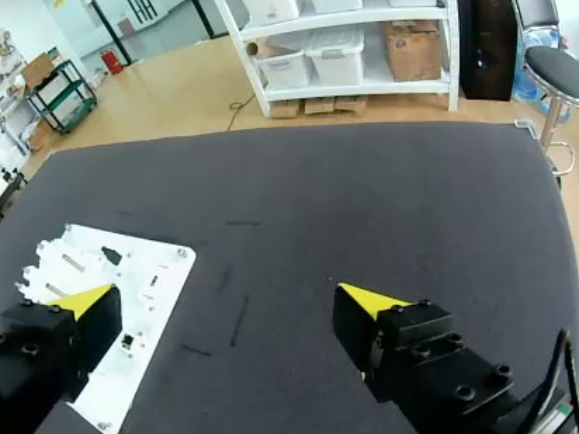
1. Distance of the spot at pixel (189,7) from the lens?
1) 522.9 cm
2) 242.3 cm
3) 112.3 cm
2)
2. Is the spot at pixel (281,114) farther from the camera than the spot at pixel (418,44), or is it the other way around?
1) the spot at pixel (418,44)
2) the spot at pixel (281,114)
2)
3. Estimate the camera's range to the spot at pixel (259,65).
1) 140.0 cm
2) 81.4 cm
1)
